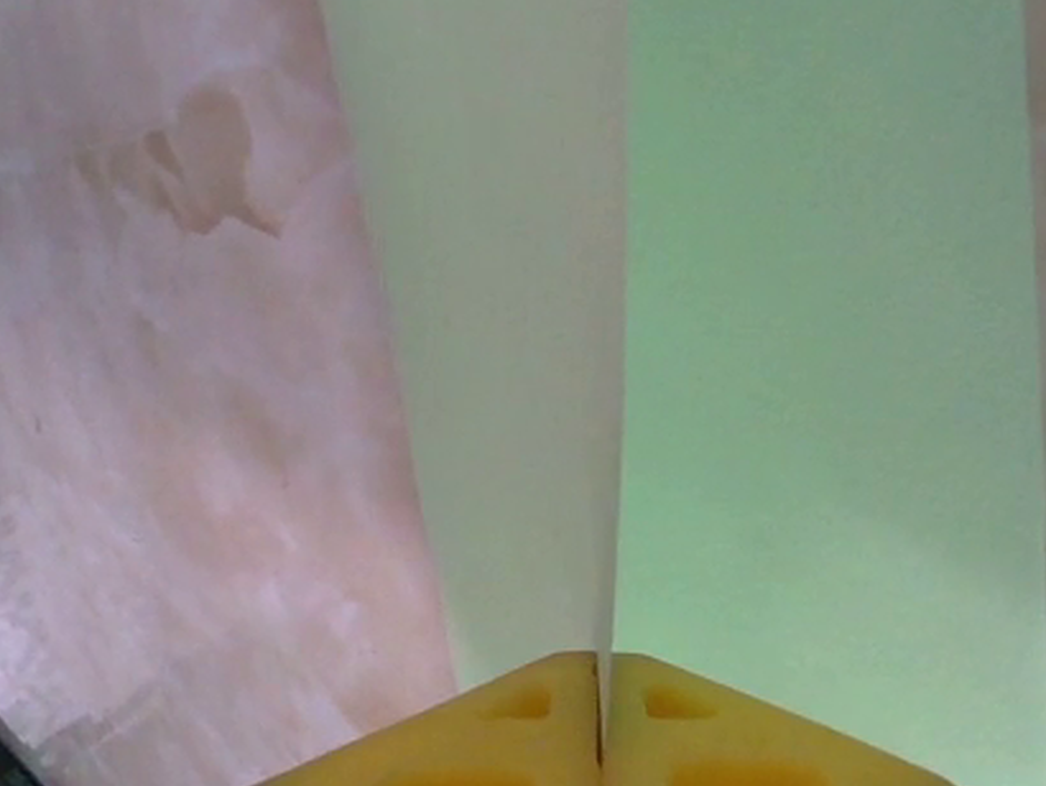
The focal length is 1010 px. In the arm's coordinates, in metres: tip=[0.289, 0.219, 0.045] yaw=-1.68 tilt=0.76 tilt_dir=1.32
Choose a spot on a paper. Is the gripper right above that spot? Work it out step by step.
Paper: at (832, 506)
Going straight down, the gripper lands at: (796, 552)
Error right in the picture: about 0.004 m
Error up in the picture: about 0.008 m
Picture right, in the arm's axes = (cos(yaw), sin(yaw)) = (cos(-1.68), sin(-1.68)) = (-0.109, -0.994)
Picture up, in the arm's axes = (-sin(yaw), cos(yaw)) = (0.994, -0.109)
Move = error right * picture right + error up * picture up = 0.004 * (-0.109, -0.994) + 0.008 * (0.994, -0.109) = (0.008, -0.005) m
Goal = tip + move = (0.289, 0.219) + (0.008, -0.005) = (0.297, 0.214) m
Distance to move = sqrt(0.008^2 + (-0.005)^2) = 0.009 m
Lined up (within 0.02 m)? 0.009 < 0.02, so yes
